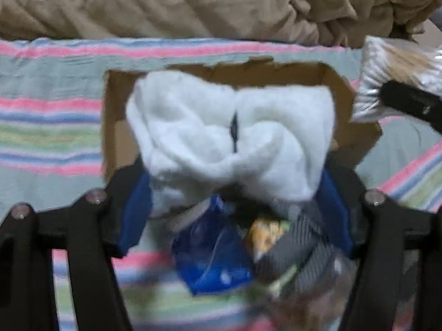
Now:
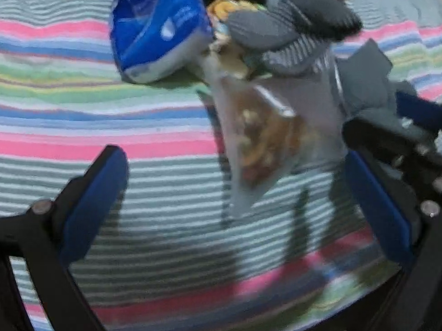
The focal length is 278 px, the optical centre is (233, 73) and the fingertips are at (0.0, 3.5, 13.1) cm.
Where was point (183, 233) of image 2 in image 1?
out of view
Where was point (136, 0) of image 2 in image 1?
[192, 246]
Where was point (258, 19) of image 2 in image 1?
[285, 244]
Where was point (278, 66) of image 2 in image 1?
[306, 285]
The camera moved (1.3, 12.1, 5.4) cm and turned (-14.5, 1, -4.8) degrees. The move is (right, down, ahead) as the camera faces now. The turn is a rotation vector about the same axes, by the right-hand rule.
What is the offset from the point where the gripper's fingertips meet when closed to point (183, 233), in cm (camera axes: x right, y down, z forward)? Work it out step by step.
Same point in image 1: out of view, so can't triangulate
Estimated depth ≈ 11.8 cm
Right of the camera ≈ -2.4 cm
Down from the camera ≈ 7.8 cm
Offset = (right, down, depth) − fingertips = (-2.4, 7.8, 11.8) − (0.0, 3.5, 13.1) = (-2.4, 4.3, -1.3) cm
Is that point where the fingertips would close? no
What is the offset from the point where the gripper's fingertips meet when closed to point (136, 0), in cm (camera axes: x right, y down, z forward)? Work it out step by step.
Same point in image 1: (192, 246)
Lens distortion: too large to triangulate
Estimated depth ≈ 15.0 cm
Right of the camera ≈ -5.6 cm
Down from the camera ≈ -4.2 cm
Offset = (right, down, depth) − fingertips = (-5.6, -4.2, 15.0) − (0.0, 3.5, 13.1) = (-5.6, -7.7, 1.9) cm
Is that point where the fingertips would close? no
